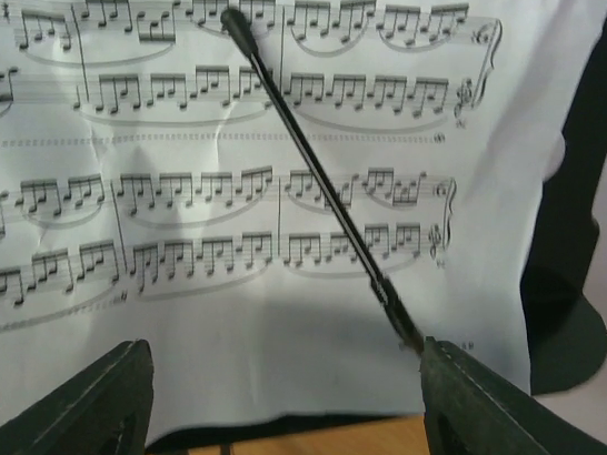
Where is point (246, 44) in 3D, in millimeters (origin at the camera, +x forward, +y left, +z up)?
(106, 14, 45)

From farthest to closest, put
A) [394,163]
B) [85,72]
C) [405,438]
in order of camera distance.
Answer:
[405,438] > [394,163] > [85,72]

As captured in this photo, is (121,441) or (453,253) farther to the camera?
(453,253)

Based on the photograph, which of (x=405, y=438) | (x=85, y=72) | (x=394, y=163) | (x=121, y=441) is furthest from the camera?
(x=405, y=438)

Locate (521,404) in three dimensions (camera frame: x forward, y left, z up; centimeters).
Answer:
(6.6, -3.2, -2.6)

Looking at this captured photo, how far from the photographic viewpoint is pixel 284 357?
5.27 inches

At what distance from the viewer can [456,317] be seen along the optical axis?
5.49 inches

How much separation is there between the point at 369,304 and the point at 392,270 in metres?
0.01

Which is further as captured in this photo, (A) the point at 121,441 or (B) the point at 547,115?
(B) the point at 547,115

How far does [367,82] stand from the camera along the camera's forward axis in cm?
11.4

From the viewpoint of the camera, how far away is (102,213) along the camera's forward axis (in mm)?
107

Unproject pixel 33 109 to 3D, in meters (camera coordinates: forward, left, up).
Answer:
(0.099, 0.064, 0.028)

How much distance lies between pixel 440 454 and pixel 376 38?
9.4 centimetres

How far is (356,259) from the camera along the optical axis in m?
0.13

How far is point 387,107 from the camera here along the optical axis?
118 millimetres

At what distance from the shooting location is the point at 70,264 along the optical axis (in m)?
0.10

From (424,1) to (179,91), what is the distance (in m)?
0.07

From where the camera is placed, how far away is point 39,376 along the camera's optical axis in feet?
0.33

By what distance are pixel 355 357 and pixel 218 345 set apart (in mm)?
42

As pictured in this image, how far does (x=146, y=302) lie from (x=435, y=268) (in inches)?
3.37

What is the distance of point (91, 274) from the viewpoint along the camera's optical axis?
106 mm

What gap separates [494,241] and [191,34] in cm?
10.8

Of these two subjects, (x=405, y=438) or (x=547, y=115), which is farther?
(x=405, y=438)
